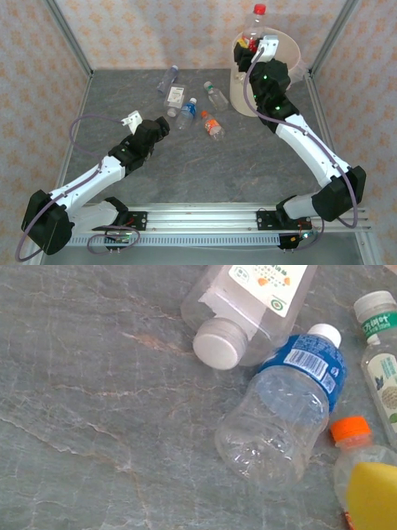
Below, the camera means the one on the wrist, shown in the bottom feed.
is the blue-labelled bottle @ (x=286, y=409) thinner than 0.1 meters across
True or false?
True.
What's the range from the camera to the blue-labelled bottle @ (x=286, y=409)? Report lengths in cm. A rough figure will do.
25 centimeters.
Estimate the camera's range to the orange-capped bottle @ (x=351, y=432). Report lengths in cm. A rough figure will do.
31 centimeters.
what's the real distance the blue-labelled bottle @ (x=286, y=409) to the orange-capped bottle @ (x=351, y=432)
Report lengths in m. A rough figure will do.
0.10 meters.
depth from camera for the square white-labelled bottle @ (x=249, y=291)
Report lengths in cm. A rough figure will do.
30 centimeters.
